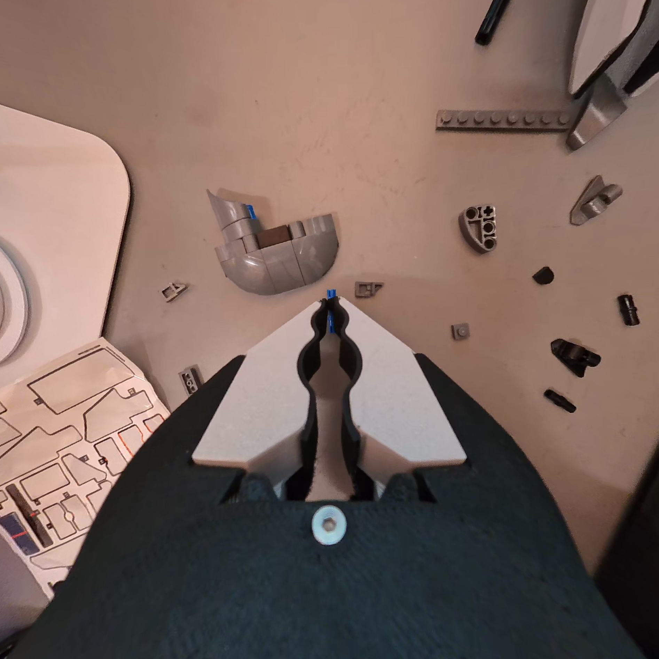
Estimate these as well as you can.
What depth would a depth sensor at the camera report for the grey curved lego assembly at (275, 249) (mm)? 143 millimetres.
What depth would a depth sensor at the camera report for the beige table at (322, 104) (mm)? 149 millimetres.
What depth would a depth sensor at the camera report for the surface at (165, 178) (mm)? 159 millimetres.
